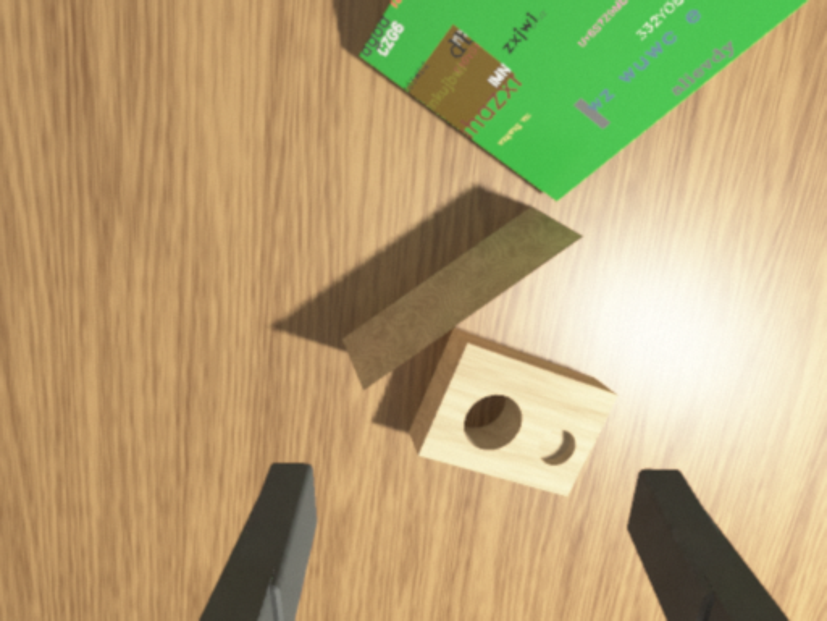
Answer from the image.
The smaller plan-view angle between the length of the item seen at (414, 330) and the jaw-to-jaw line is 34 degrees.
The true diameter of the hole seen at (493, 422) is 0.038 m.
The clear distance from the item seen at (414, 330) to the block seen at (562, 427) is 0.024 m.
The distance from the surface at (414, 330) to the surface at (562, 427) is 0.121 m.
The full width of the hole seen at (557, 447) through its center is 0.026 m.
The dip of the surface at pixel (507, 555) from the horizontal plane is 0 degrees.
